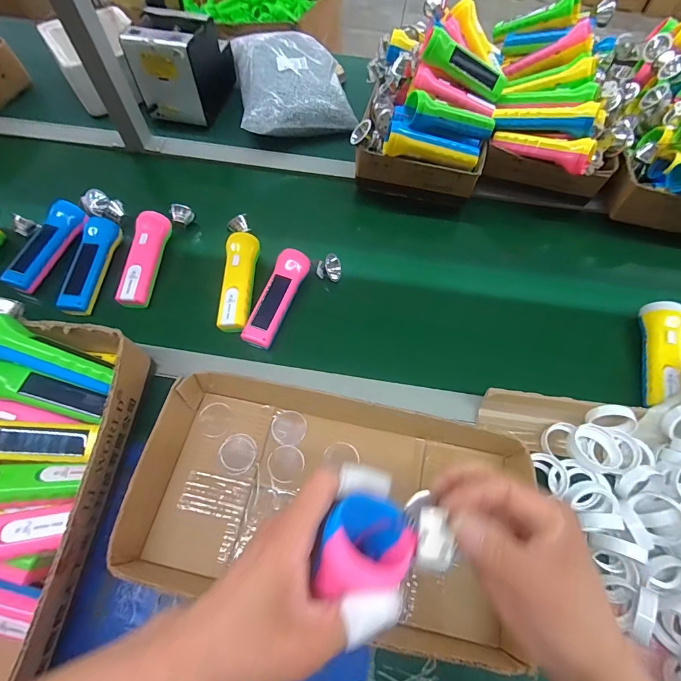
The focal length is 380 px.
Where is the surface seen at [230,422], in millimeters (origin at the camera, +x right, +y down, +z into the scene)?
(-142, 106, 484)

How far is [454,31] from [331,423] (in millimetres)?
700

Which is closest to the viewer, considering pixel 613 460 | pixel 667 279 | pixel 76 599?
pixel 76 599

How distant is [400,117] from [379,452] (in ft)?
1.748

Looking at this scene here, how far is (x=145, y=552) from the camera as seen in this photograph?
0.414 metres

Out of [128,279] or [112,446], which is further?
[128,279]

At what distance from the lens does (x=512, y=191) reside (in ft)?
2.298

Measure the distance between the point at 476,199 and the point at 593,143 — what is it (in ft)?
0.701

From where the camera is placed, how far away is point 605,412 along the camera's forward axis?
46.3cm

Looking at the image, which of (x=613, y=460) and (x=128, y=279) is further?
(x=128, y=279)

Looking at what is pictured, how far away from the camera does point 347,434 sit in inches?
21.15

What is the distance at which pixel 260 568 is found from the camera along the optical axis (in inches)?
8.15

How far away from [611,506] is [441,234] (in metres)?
0.614

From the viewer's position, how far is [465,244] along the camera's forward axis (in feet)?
2.869

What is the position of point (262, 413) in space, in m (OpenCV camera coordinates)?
(-0.102, 0.095, 0.492)

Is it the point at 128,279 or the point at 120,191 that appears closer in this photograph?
the point at 128,279

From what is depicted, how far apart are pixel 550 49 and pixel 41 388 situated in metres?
0.980

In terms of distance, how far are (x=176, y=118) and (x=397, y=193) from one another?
1.558 ft

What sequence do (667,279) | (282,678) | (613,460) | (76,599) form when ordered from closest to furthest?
(282,678) < (76,599) < (613,460) < (667,279)

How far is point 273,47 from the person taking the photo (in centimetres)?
76.0

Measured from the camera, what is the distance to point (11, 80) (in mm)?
786

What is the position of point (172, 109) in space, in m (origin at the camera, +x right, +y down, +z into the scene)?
(-0.333, -0.459, 0.745)

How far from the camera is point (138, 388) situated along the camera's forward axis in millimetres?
474
